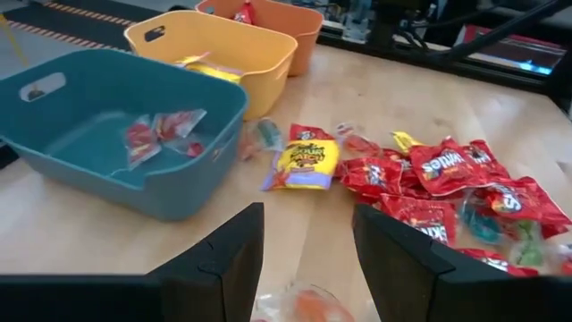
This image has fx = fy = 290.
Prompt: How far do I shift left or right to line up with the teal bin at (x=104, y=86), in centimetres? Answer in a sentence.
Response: Taken left-right from the claw, the teal bin at (x=104, y=86) is located 22.4 cm left.

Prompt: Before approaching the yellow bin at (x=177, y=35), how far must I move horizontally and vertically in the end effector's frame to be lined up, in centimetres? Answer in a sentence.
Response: To center the yellow bin at (x=177, y=35) on the tool axis, the gripper moves 17.8 cm left and 8.9 cm up.

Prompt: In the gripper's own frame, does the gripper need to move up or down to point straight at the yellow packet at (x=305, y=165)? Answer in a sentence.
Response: In the gripper frame, the vertical direction toward the yellow packet at (x=305, y=165) is down.

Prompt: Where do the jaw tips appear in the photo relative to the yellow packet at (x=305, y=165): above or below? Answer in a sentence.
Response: The jaw tips appear below the yellow packet at (x=305, y=165) in the photo.

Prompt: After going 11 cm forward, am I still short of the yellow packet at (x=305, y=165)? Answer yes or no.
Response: Yes

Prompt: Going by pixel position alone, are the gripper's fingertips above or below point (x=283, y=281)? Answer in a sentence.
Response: The gripper's fingertips appear above point (x=283, y=281) in the shot.

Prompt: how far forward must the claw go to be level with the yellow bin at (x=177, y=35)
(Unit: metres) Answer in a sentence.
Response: The fingertips would draw even with the yellow bin at (x=177, y=35) after a forward move of 0.375 m.

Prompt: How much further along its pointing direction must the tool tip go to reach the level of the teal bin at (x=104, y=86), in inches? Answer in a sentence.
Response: Along where the gripper points, the separation between its tips and the teal bin at (x=104, y=86) is 9.6 in.

